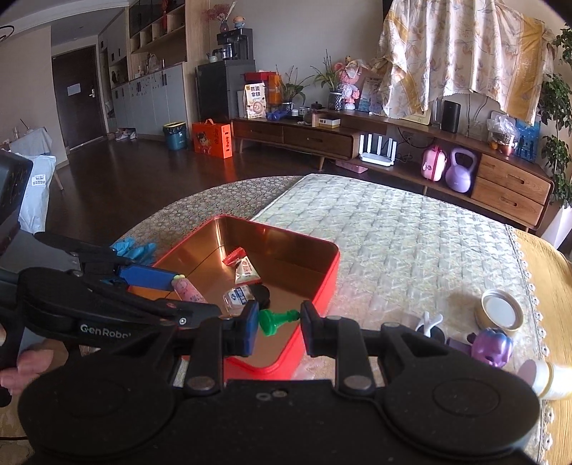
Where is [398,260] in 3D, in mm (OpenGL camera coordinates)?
(177, -25, -376)

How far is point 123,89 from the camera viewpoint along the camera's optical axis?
3.20 m

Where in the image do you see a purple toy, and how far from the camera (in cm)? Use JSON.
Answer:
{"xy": [491, 345], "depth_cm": 19.5}

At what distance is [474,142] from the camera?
122.4 centimetres

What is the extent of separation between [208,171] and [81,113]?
152.23 inches

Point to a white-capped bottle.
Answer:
(550,377)

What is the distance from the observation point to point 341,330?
0.09 m

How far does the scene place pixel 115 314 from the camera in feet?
0.34

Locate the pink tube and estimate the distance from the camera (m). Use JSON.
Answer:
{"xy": [187, 289], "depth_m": 0.204}

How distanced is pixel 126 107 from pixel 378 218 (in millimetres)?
4504

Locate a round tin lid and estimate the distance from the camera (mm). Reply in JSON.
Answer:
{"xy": [501, 313], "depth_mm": 249}

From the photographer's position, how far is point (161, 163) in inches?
92.18

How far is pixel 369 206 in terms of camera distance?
1.666 feet

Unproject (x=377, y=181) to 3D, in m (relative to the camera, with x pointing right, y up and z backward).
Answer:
(0.689, 0.449, -1.779)

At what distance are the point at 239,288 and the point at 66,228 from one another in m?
1.92

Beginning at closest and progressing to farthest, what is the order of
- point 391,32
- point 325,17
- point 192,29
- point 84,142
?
1. point 391,32
2. point 325,17
3. point 192,29
4. point 84,142

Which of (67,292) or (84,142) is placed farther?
(84,142)

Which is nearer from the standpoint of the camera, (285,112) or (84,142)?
(285,112)

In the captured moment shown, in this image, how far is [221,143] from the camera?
2187 mm

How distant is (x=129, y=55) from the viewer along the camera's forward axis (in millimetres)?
2767

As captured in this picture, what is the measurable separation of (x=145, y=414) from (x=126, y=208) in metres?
1.96
